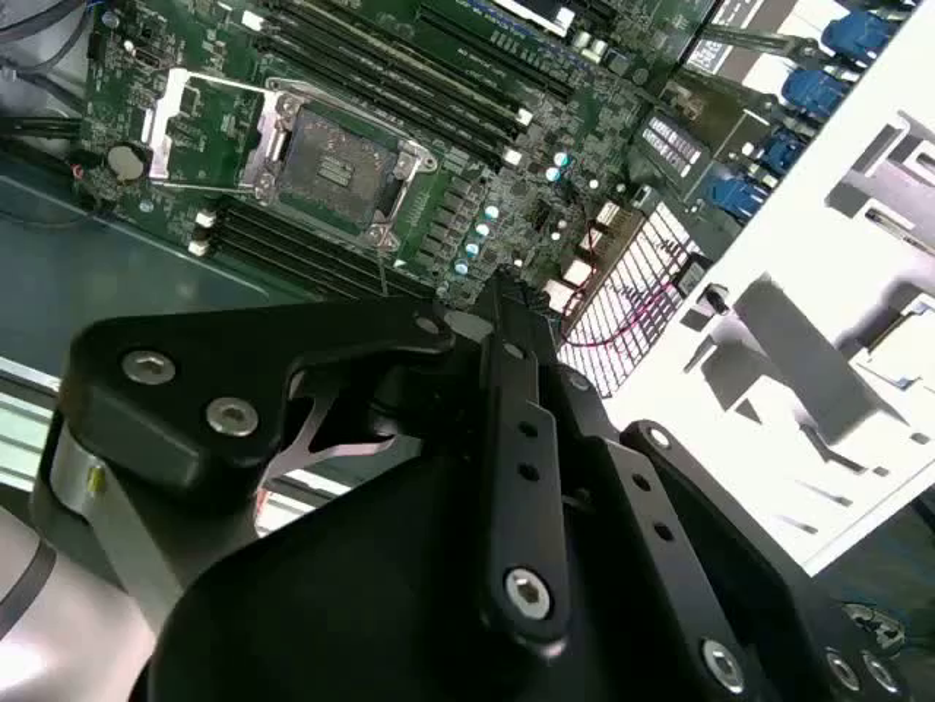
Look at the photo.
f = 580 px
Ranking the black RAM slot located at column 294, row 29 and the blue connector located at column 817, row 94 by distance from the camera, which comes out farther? Looks like the black RAM slot.
